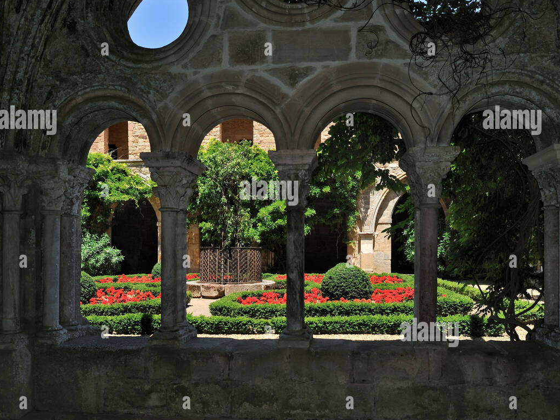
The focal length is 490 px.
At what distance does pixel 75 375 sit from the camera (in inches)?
163

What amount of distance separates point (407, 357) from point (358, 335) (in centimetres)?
390

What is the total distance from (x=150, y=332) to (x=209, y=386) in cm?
330

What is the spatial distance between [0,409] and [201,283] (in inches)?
331

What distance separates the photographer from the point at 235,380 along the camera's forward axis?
13.2ft

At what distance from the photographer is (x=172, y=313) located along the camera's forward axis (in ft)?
13.8

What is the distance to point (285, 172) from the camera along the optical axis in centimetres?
410

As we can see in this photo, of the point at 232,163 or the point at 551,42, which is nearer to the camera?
the point at 551,42

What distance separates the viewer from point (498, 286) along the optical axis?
537 centimetres

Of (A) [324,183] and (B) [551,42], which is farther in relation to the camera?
(A) [324,183]

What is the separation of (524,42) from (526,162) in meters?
1.03

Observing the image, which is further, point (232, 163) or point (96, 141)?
point (96, 141)

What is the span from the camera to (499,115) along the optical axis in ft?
14.5

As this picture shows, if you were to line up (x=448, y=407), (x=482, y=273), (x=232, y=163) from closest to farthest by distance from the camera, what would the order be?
(x=448, y=407), (x=482, y=273), (x=232, y=163)

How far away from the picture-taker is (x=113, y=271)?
15061 mm

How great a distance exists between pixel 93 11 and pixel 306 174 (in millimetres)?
2367

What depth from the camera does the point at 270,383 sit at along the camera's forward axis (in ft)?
13.1

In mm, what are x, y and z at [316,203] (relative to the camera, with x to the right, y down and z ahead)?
(1441, -244, 19357)

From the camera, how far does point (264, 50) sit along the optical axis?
4154mm

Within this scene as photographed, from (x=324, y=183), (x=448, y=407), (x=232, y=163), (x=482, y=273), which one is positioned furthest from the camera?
(x=324, y=183)

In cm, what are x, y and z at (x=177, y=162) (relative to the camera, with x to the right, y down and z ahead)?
(-87, -40, 414)

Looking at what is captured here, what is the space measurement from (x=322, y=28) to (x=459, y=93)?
4.09 feet

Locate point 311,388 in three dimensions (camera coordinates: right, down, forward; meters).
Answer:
(0.25, 1.46, 3.97)
